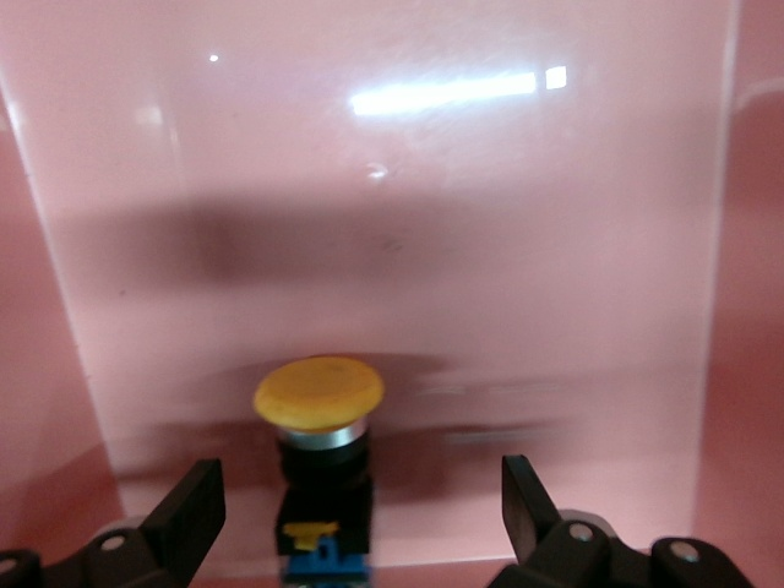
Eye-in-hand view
Where do I need to move, side to side and up and down, to be pointing at the button at (320, 415)?
a. left: 0.011 m and down: 0.028 m
b. left: 0.011 m and up: 0.028 m
b.
Camera distance of the button at (320, 415)?
a. 0.283 m
b. 0.137 m
b.
